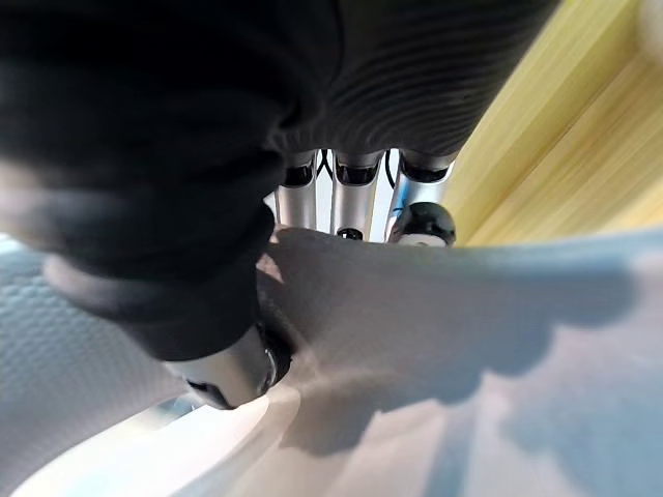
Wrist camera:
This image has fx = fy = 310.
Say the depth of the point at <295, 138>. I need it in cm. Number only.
6.4
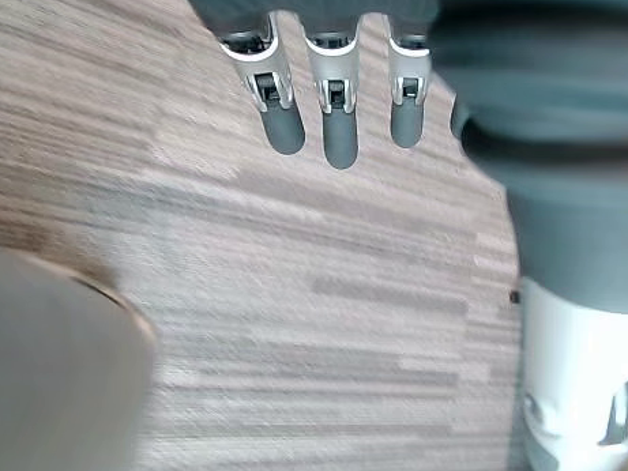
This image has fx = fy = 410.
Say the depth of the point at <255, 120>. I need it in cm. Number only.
57.5
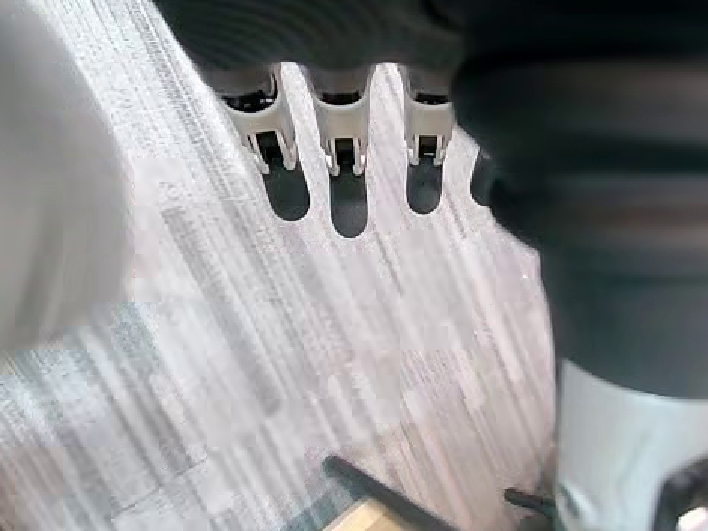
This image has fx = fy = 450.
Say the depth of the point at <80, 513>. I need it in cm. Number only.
48.6
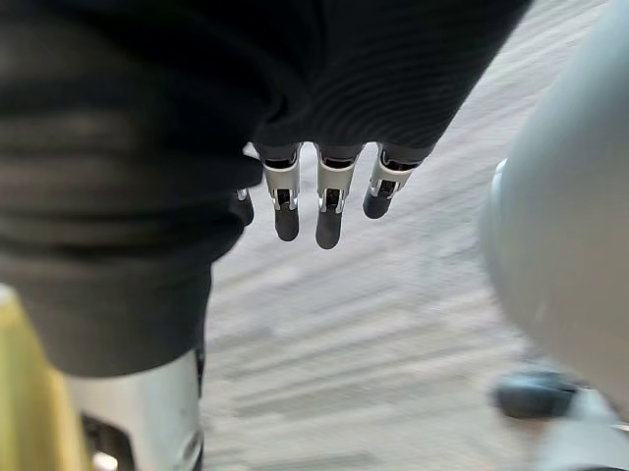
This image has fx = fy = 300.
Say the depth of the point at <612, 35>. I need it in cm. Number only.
11.8
